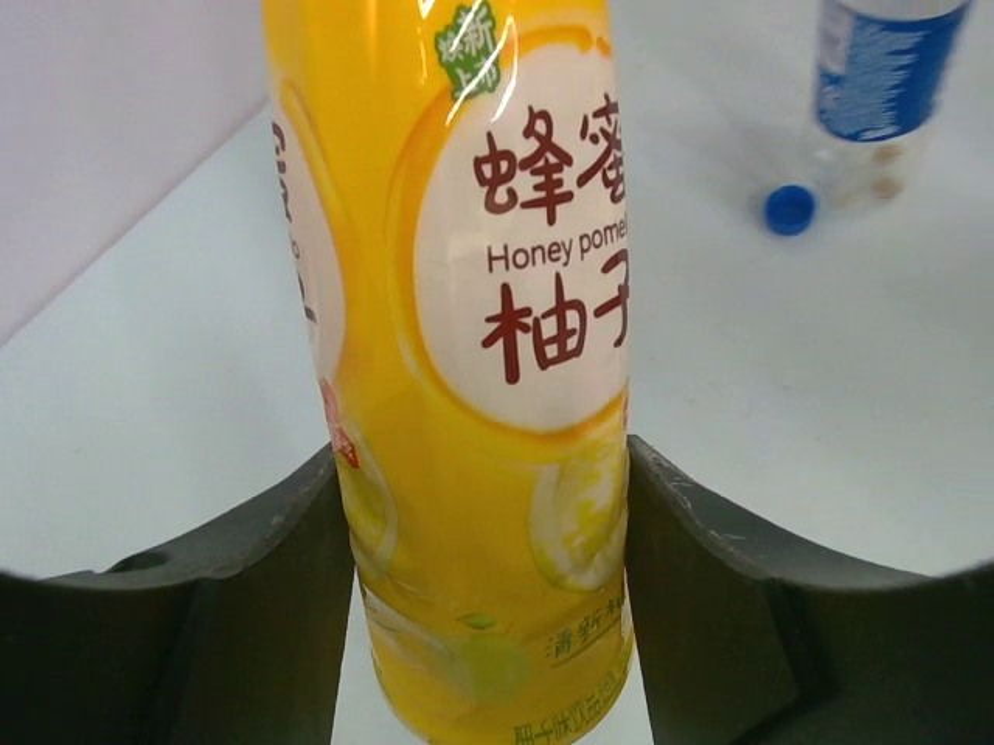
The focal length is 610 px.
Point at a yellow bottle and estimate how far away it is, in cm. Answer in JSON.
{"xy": [446, 131], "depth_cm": 7.5}
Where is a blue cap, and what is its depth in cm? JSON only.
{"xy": [792, 205], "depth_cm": 37.9}
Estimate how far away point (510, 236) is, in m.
0.080
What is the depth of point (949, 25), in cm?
25.1
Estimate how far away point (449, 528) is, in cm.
9.8
